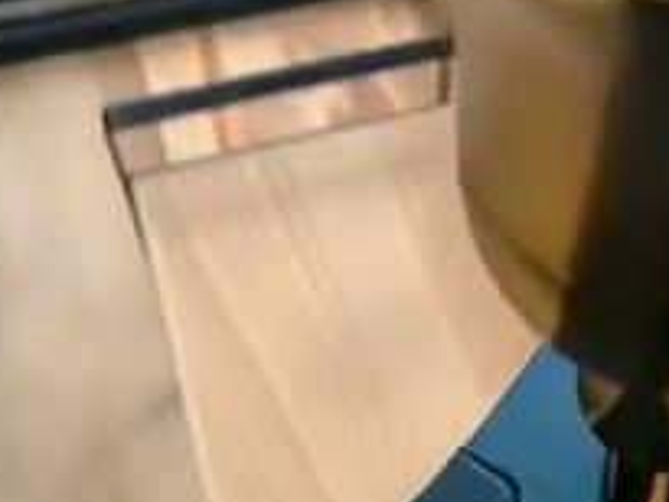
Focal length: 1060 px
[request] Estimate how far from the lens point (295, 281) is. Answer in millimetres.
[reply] 367 mm
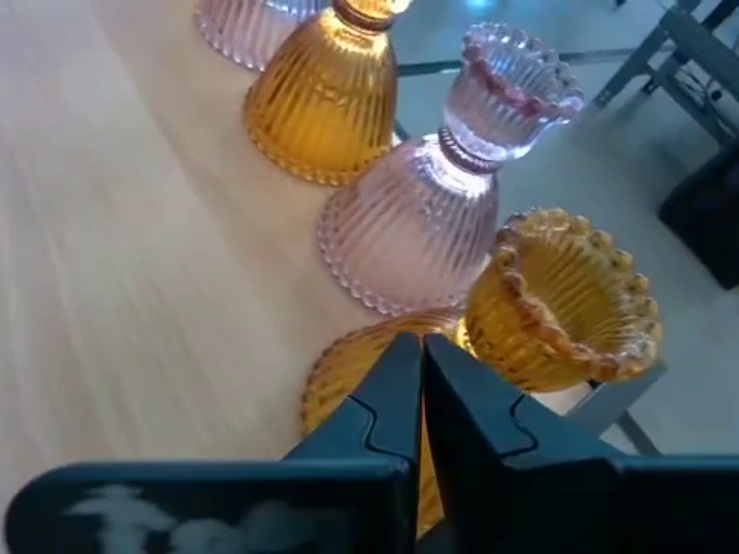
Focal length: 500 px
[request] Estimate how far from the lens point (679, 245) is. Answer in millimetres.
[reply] 2151 mm
